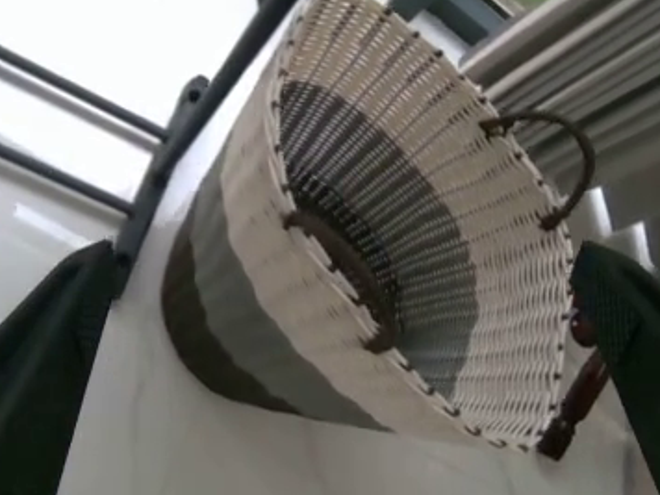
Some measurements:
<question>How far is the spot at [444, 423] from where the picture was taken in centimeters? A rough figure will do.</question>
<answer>60 cm.</answer>
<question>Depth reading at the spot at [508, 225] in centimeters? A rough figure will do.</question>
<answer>79 cm.</answer>
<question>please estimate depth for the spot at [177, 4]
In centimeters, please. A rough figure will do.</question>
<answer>101 cm.</answer>
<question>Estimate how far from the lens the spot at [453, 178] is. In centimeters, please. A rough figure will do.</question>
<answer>81 cm.</answer>
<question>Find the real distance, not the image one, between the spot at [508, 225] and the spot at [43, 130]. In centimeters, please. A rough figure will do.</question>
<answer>66 cm.</answer>
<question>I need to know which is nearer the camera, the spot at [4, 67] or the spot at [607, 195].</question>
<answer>The spot at [4, 67].</answer>
